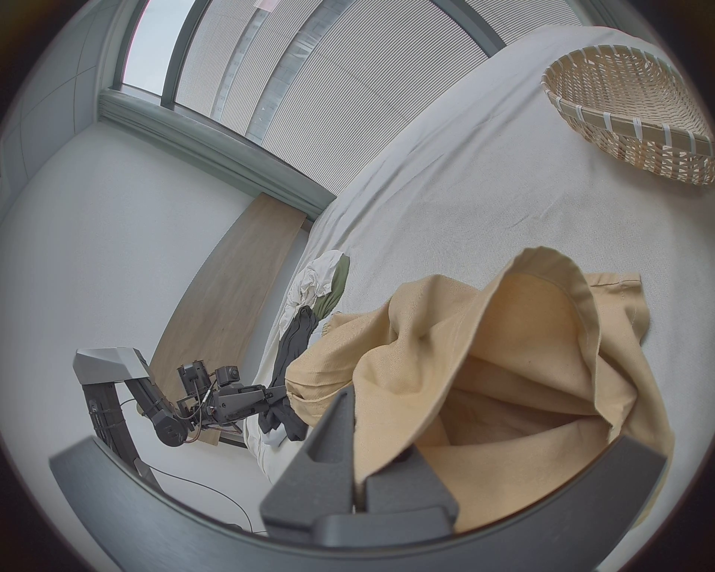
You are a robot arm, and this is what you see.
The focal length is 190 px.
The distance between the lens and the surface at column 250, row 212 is 113 cm.
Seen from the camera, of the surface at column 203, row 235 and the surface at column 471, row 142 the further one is the surface at column 203, row 235.
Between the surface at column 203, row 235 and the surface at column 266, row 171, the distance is 56 cm.
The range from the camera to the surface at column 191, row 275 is 82 cm.
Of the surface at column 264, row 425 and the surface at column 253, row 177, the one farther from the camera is the surface at column 253, row 177.
